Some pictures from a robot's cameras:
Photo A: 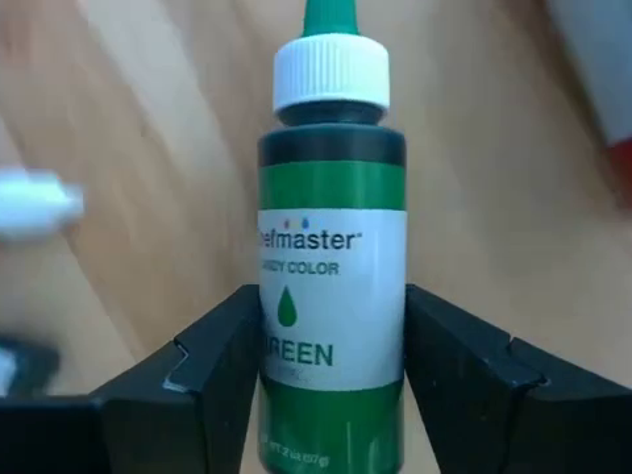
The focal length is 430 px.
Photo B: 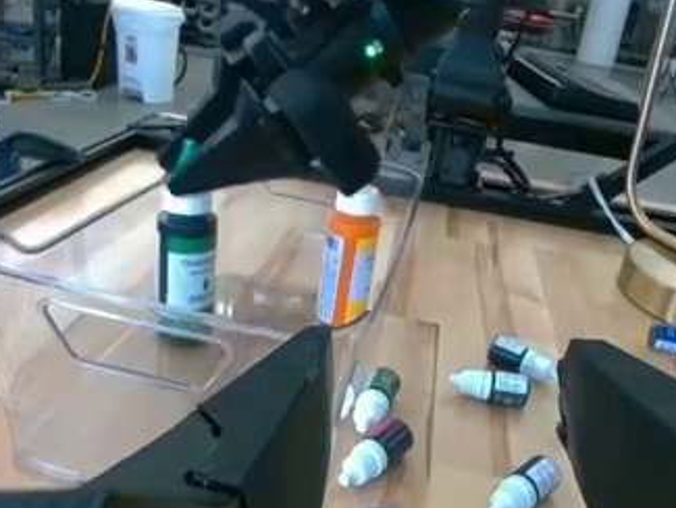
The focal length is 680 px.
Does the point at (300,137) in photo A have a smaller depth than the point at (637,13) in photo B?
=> yes
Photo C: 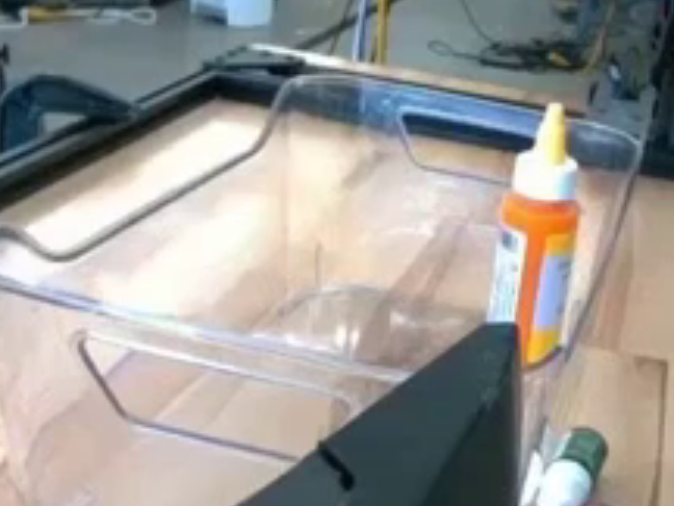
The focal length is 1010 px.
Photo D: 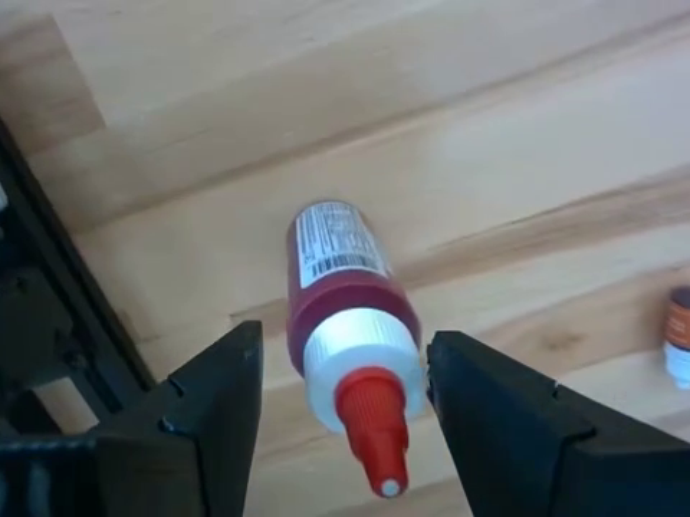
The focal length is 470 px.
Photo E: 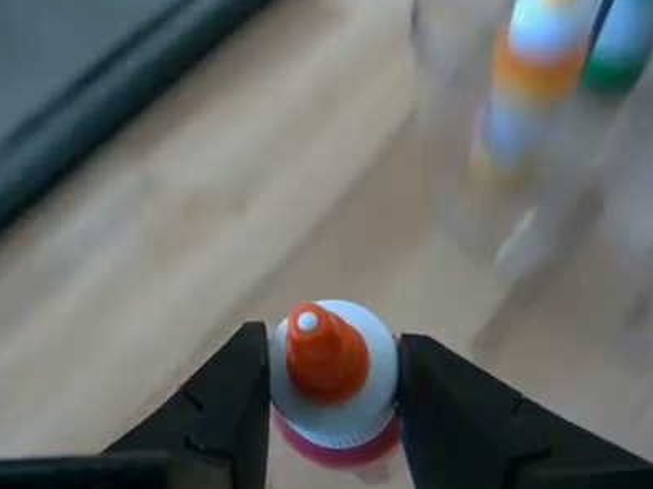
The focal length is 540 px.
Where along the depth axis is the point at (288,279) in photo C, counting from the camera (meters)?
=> 0.414 metres
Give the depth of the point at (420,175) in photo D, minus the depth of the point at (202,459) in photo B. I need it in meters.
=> 0.120 metres
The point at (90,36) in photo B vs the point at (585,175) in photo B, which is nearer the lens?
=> the point at (585,175) in photo B
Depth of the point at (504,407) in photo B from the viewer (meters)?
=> 0.331 metres
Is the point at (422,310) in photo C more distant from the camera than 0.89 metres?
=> no
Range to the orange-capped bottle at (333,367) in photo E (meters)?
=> 0.090 metres
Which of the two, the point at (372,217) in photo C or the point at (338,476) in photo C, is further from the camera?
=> the point at (372,217) in photo C
